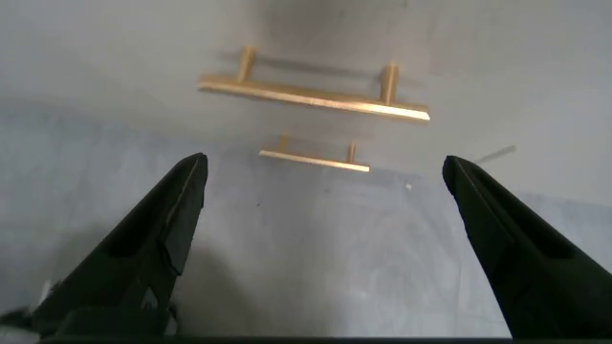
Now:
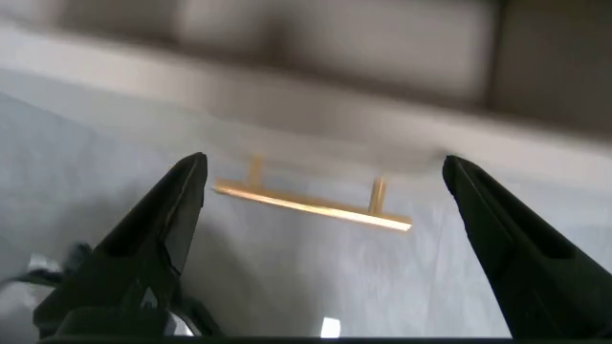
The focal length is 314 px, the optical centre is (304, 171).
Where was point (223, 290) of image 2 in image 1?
[225, 323]
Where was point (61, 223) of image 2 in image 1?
[58, 253]
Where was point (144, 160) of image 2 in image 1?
[141, 184]
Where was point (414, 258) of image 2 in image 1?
[433, 283]
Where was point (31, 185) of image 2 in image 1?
[29, 215]
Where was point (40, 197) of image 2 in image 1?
[38, 227]
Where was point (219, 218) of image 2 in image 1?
[218, 241]
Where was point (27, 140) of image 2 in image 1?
[25, 169]
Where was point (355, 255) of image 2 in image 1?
[366, 281]
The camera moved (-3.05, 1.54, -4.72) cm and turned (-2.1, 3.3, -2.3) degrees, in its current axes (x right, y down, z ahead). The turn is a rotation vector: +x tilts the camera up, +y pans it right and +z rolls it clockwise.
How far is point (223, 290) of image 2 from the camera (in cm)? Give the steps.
Same point in image 1: (225, 323)
Lens distortion: small
With the camera's turn undone = (225, 323) rotated by (2.1, -3.3, 2.3) degrees = (201, 308)
Parallax in x = 201 - 223 = -22 px
Pixels from centre = 201 - 304 = -103 px
Depth = (focal length · move right - pixels from centre · move ahead) / parallax = (314 · (-3.05) - (-103) · (-4.72)) / (-22) = (-957.7 - 486.16) / (-22) = -1443.86 / (-22) = 65.6 cm
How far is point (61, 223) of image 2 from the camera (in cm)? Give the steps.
Same point in image 1: (58, 253)
Lens distortion: small
With the camera's turn undone = (58, 253) rotated by (2.1, -3.3, 2.3) degrees = (27, 234)
Parallax in x = 27 - 61 = -34 px
Pixels from centre = 27 - 304 = -277 px
Depth = (focal length · move right - pixels from centre · move ahead) / parallax = (314 · (-3.05) - (-277) · (-4.72)) / (-34) = (-957.7 - 1307.44) / (-34) = -2265.14 / (-34) = 66.6 cm
